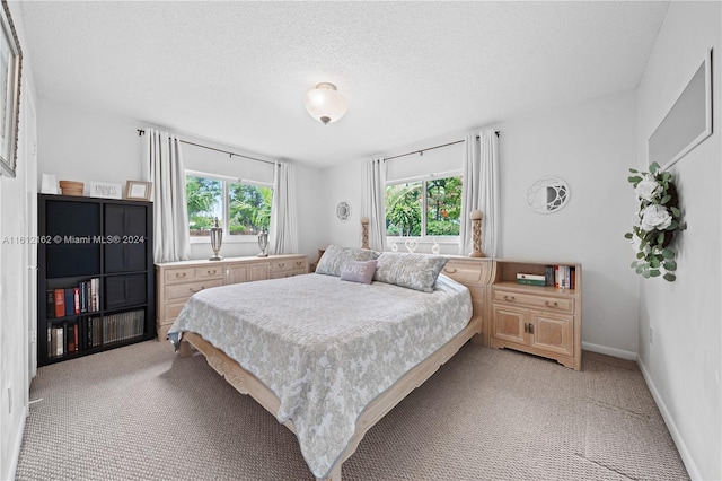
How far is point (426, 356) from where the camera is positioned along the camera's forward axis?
6.50 feet

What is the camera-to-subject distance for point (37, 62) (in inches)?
82.5

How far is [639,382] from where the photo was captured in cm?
213

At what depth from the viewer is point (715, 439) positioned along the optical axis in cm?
111

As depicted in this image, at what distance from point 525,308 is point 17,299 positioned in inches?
145

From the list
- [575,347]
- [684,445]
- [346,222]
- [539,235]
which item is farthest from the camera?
[346,222]

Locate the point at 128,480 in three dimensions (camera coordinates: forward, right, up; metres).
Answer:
(1.30, -1.10, -1.13)

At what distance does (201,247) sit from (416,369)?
10.9 feet

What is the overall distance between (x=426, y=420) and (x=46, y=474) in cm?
197

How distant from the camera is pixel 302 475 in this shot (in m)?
1.34

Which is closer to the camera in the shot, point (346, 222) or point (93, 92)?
point (93, 92)

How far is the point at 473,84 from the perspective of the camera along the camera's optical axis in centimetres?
239

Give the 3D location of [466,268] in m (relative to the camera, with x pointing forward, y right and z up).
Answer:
(3.07, 1.17, -0.31)

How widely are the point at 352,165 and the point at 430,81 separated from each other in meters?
2.49

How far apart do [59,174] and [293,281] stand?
2.56m

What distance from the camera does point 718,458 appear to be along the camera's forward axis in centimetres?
108

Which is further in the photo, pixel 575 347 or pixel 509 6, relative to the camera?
pixel 575 347

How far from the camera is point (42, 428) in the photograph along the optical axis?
1.63 m

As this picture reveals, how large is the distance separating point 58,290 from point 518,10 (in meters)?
4.21

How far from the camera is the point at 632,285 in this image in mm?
2514

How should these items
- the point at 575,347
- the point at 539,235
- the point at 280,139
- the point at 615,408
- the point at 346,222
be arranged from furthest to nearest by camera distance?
1. the point at 346,222
2. the point at 280,139
3. the point at 539,235
4. the point at 575,347
5. the point at 615,408

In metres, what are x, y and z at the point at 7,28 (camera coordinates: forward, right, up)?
(1.10, -1.41, 0.84)

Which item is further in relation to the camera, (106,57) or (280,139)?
(280,139)
